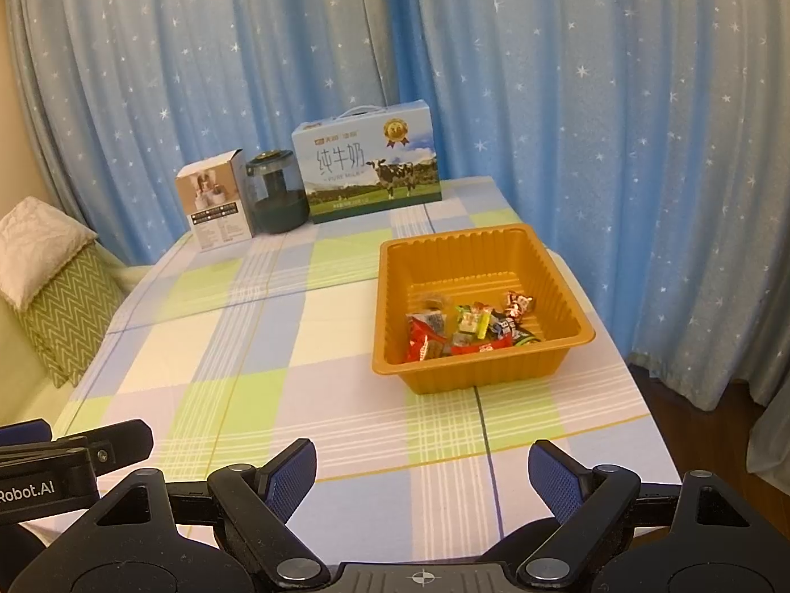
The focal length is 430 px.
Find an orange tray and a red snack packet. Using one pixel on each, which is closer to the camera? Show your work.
Orange tray: pixel (472, 265), depth ~ 60.5 cm
Red snack packet: pixel (425, 344), depth ~ 43.3 cm
Comparison: 43.3 < 60.5
Closer to the camera: red snack packet
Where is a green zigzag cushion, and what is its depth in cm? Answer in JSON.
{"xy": [65, 322], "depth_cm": 104.3}
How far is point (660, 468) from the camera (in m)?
0.334
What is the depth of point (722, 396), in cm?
125.9
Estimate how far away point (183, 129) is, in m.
1.035
